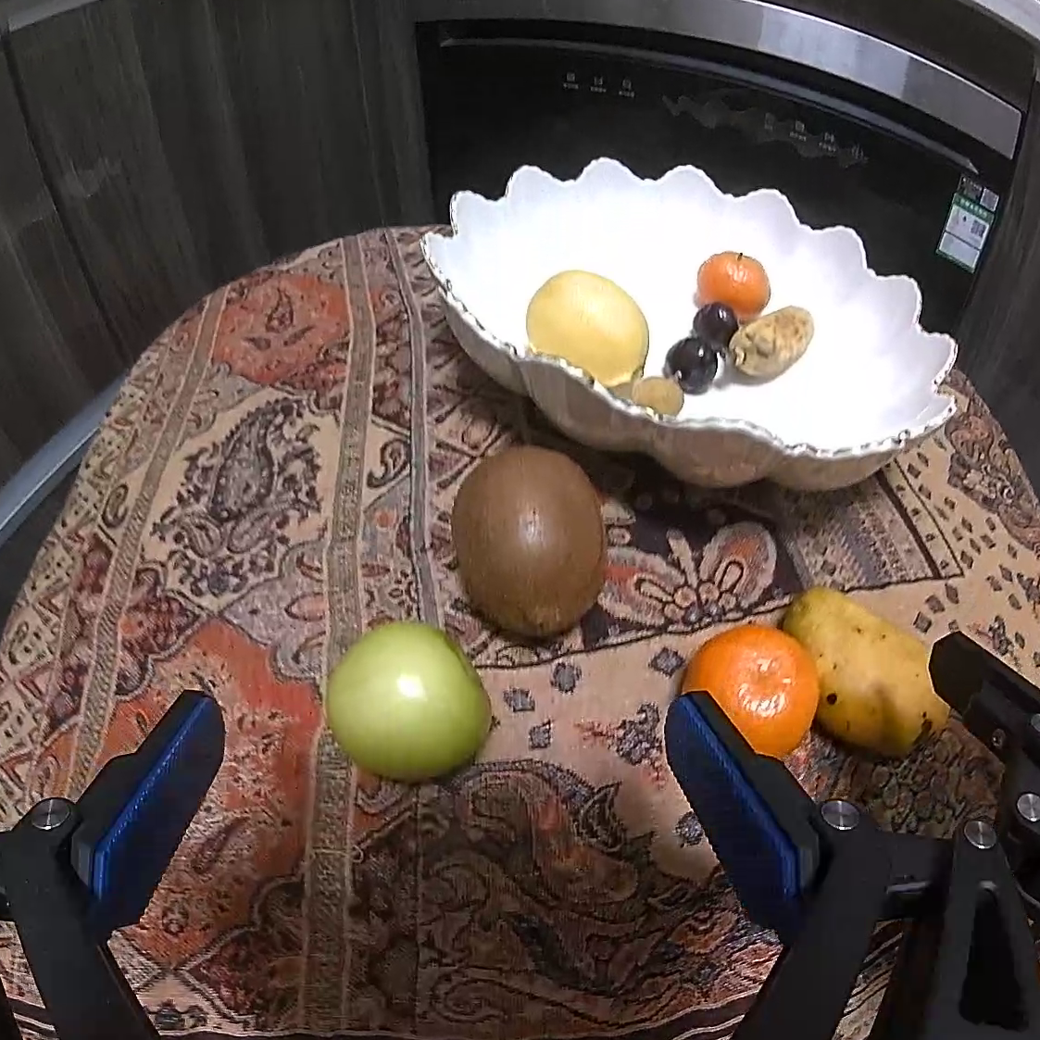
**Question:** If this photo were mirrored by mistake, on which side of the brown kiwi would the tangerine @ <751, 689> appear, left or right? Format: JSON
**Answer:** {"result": "left"}

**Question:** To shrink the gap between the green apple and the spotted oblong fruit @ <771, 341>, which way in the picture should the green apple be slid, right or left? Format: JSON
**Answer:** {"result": "right"}

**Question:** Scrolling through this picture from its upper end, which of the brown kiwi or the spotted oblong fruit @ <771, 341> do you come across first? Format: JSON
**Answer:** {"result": "the spotted oblong fruit"}

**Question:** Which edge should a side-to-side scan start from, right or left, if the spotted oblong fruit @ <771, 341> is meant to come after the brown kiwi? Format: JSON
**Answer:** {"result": "left"}

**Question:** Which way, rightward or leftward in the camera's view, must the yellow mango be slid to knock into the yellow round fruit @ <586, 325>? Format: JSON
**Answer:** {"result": "leftward"}

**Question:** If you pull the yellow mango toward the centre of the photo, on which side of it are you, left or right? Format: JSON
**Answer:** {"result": "left"}

